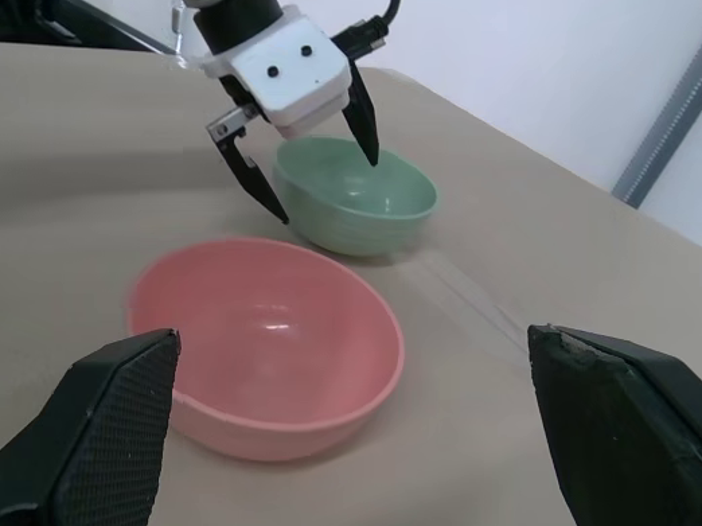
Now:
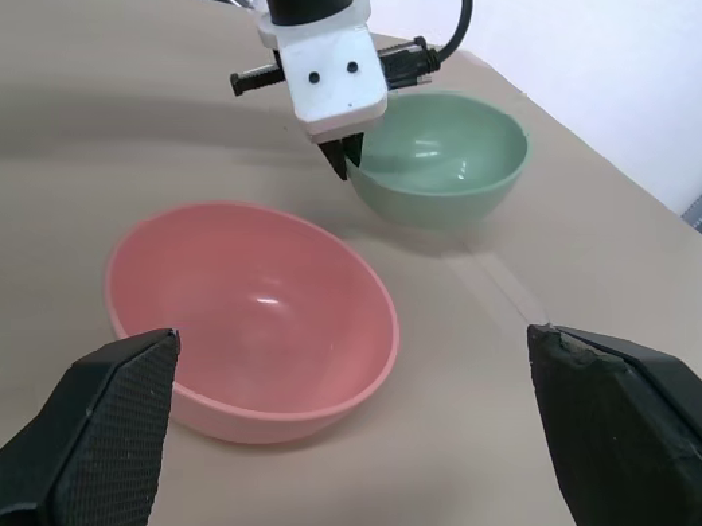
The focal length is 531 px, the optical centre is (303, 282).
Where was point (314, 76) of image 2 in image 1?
moved
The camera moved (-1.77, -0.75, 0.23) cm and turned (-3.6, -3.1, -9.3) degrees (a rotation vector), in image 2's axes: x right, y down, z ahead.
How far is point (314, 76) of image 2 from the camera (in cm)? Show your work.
Match in image 1: it moved, so can't triangulate
Estimated depth ≈ 26.8 cm
